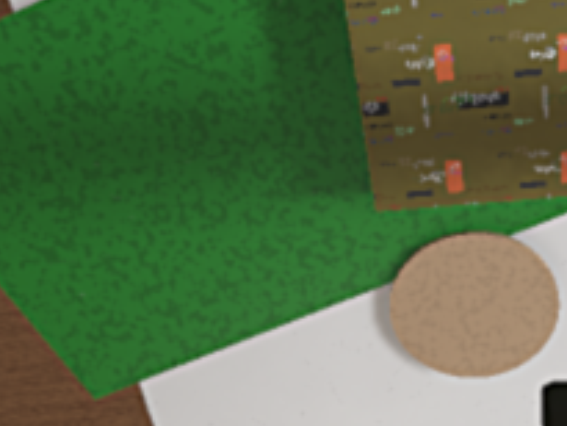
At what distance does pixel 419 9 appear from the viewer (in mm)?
333

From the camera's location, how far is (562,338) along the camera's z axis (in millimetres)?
425

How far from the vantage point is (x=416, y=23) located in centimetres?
33.6

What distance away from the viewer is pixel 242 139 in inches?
16.14

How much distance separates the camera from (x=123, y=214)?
446 millimetres

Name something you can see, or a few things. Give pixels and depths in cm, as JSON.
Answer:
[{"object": "coaster", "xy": [474, 305], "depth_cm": 42.0}]

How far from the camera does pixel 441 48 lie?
338 millimetres

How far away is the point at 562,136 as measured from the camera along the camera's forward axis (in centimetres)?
34.2
